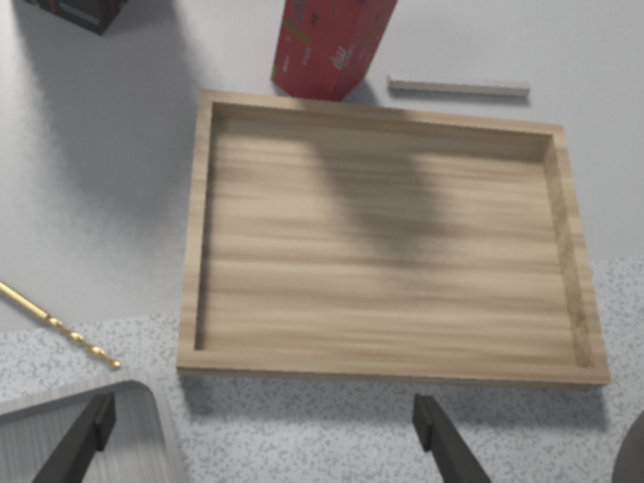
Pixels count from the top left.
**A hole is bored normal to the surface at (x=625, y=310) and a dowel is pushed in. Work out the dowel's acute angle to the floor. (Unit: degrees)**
90

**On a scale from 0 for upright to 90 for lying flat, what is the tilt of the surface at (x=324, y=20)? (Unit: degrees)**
0

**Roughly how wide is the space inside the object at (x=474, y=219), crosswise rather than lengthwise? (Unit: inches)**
4.1

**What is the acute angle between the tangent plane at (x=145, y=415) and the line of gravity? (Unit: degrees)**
90

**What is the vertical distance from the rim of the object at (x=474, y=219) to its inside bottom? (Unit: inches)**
0.4

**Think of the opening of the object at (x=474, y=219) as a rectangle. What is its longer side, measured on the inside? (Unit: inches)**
5.9

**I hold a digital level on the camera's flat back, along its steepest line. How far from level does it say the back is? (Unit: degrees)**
25

